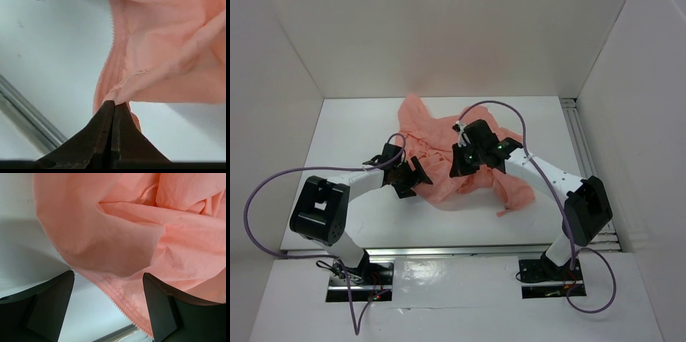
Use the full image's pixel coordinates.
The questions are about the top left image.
[request] Distance from the point at (12,32) to the jacket seen at (222,1)? Reply in plain English.
[reply] approx 26.8 centimetres
[request] Distance from the point at (93,70) to the point at (20,149)? Reply in plain English.
[reply] approx 17.6 centimetres
[request] Distance from the point at (205,143) to the point at (68,150)? Reply in plain English.
[reply] approx 22.9 centimetres
[request] Distance from the point at (108,58) to the point at (29,64)? Reply in plain English.
[reply] approx 12.2 centimetres
[request] the depth at the point at (20,149)? Reply in plain English.
[reply] I'd estimate 42.9 centimetres.
[request] How far away from the viewer does the jacket seen at (222,1) sit? Reply in plain English.
[reply] 21.6 centimetres, roughly.
